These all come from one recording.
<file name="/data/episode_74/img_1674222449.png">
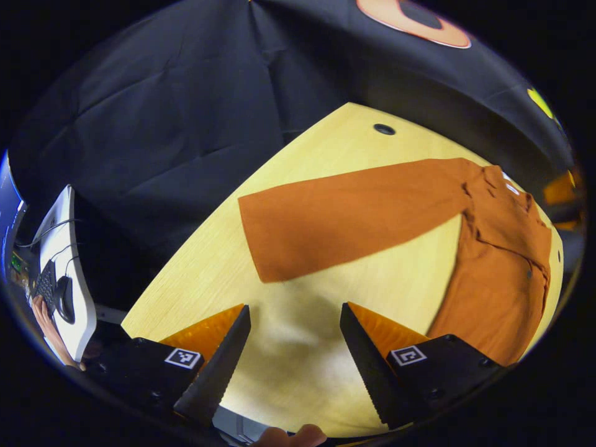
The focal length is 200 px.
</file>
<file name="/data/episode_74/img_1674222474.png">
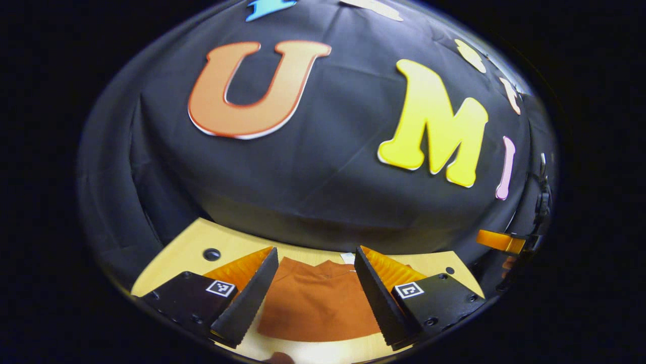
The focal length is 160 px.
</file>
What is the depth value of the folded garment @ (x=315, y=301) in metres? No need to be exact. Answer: 0.27
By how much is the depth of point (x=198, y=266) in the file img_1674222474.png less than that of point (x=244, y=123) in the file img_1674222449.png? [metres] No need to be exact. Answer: 0.26
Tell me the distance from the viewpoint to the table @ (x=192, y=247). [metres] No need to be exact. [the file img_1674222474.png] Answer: 0.29
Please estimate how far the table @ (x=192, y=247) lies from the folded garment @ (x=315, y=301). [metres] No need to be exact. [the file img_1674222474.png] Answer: 0.34
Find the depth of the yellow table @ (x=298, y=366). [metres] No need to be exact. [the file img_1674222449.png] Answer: 0.14
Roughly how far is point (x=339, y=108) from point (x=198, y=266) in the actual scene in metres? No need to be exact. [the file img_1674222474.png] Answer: 0.49
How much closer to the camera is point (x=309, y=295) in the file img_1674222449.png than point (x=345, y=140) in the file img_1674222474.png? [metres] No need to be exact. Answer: 0.09
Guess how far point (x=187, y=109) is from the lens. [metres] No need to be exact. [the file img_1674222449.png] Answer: 0.40
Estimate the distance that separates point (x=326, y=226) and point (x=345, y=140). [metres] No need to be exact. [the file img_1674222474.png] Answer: 0.21
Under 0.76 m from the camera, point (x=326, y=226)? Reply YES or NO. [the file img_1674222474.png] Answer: YES
